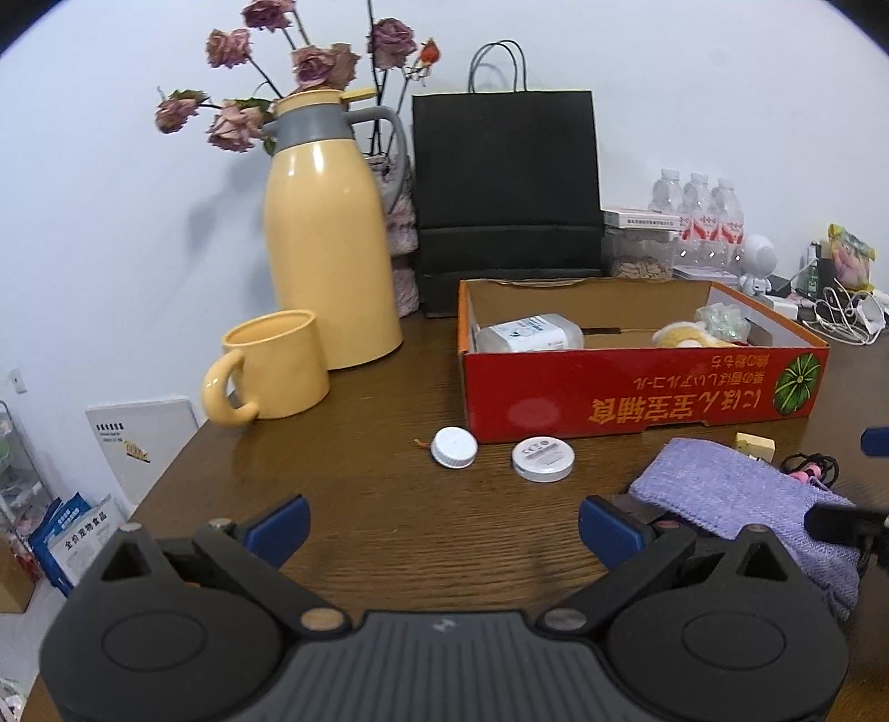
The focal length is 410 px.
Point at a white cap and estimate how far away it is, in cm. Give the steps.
Location: (455, 447)
Opposite edges: (433, 439), (474, 456)
Size in pixels = √((474 − 433)² + (456 − 439)²) = 44 px
Actual size ≈ 2.9 cm
Distance = focal length × actual size ÷ size in pixels = 410 × 2.9 ÷ 44 = 27.0 cm
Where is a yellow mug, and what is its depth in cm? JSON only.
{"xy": [273, 359], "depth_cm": 32.7}
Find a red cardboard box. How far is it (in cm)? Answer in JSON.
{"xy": [622, 384], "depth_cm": 25.9}
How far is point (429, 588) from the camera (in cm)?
18.7
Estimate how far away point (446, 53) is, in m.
0.477
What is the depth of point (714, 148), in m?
0.513
